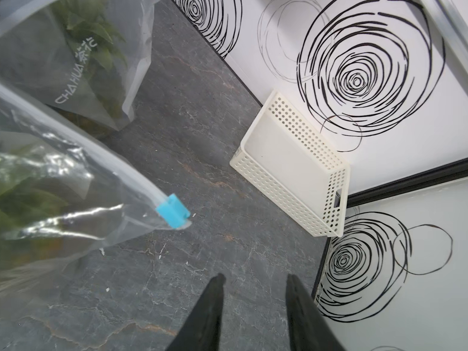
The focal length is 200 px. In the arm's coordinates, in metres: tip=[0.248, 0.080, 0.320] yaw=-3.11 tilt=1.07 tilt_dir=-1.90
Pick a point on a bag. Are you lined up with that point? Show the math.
Bag: at (73, 56)
Going straight down, the gripper lands at: (152, 285)
Offset right in the picture ≈ -0.142 m
Offset up in the picture ≈ 0.181 m
Picture right, in the arm's axes = (cos(yaw), sin(yaw)) = (cos(-3.11), sin(-3.11)) = (-1.000, -0.032)
Picture up, in the arm's axes = (-sin(yaw), cos(yaw)) = (0.032, -1.000)
Move = offset right × picture right + offset up × picture up = -0.142 × (-1.000, -0.032) + 0.181 × (0.032, -1.000) = (0.148, -0.176) m
Target = tip + move = (0.248, 0.080) + (0.148, -0.176) = (0.396, -0.096) m
Distance to move = √(0.148² + (-0.176)²) = 0.230 m
Lined up (within 0.02 m)? 0.230 ≥ 0.02, so no
